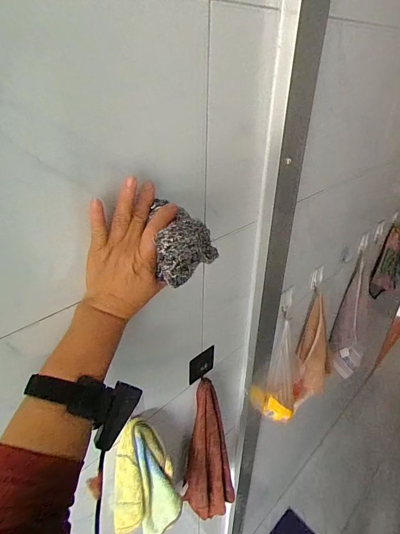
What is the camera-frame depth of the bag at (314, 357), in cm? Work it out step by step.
Edges: (317, 289), (310, 397)
Real size parallel to the image plane ~ 31.8 cm
Size in the image = sqrt((317 - 310)**2 + (397 - 289)**2) = 108 px
Focal length ~ 340 px
Depth = focal length * real size / size in the image = 340 * 31.8 / 108 = 100.1 cm
